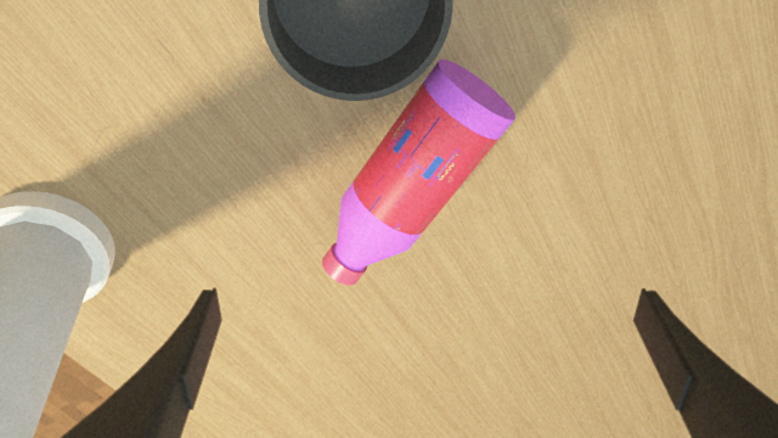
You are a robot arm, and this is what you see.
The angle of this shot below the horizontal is 53°.
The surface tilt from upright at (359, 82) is 2°.
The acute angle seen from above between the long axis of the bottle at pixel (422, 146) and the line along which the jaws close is 57°.
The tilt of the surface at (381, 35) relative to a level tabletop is 0°.
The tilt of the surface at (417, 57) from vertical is 2°.
